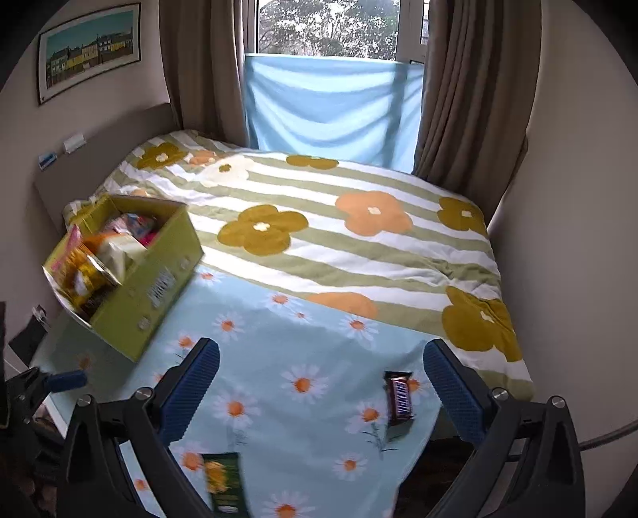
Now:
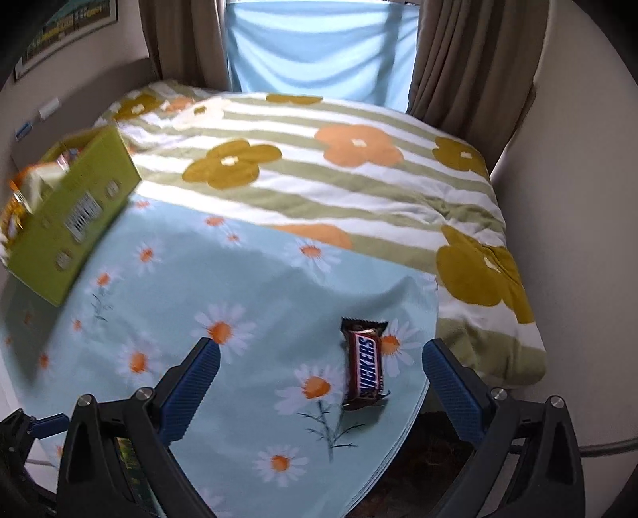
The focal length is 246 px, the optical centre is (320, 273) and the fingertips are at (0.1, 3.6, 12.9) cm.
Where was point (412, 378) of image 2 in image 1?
[429, 404]
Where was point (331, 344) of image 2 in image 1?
[378, 387]
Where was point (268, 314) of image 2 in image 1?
[335, 371]
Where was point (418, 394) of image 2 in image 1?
[433, 413]
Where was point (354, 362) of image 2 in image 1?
[393, 397]
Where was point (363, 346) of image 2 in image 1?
[398, 387]
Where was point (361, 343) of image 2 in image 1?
[397, 386]
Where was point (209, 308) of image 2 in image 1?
[292, 368]
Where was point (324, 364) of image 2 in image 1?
[374, 400]
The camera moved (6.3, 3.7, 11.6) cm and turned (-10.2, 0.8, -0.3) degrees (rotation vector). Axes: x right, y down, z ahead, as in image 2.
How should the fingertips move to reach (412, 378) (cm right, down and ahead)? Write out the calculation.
Same point in image 1: (429, 404)
Lens distortion: too large to triangulate
Depth by eye ~ 18.0 cm
Right of the camera ~ 7.6 cm
Down from the camera ~ 8.7 cm
Offset = (right, down, depth) - fingertips = (7.6, 8.7, 18.0) - (0.1, 3.6, 12.9) = (7.5, 5.1, 5.1) cm
Between the fingers? no
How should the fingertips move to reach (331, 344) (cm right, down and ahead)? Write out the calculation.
Same point in image 1: (378, 387)
Lens distortion: too large to triangulate
Depth by eye ~ 20.6 cm
Right of the camera ~ 0.9 cm
Down from the camera ~ 6.1 cm
Offset = (right, down, depth) - fingertips = (0.9, 6.1, 20.6) - (0.1, 3.6, 12.9) = (0.8, 2.5, 7.7) cm
Between the fingers? no
